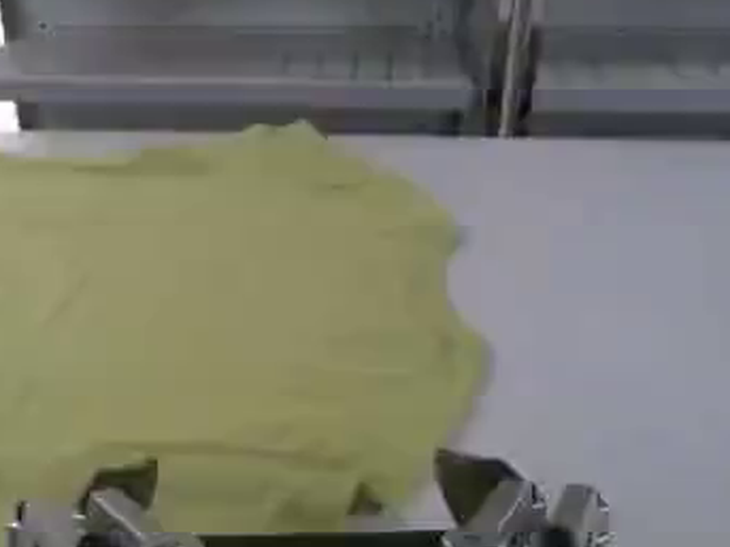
hey which is further back, the surface at x=607, y=79 or the surface at x=488, y=371
Reply in plain English. Looking at the surface at x=607, y=79 and the surface at x=488, y=371, the one further back is the surface at x=607, y=79.
hey which is further back, the surface at x=428, y=294 or the surface at x=45, y=196
Reply in plain English. Looking at the surface at x=428, y=294 and the surface at x=45, y=196, the one further back is the surface at x=45, y=196.
hey which is further back, the surface at x=188, y=296 or the surface at x=577, y=107
Reply in plain English. Looking at the surface at x=188, y=296 and the surface at x=577, y=107, the one further back is the surface at x=577, y=107.
quick q: the surface at x=675, y=413 under 15 centimetres from the cam? no
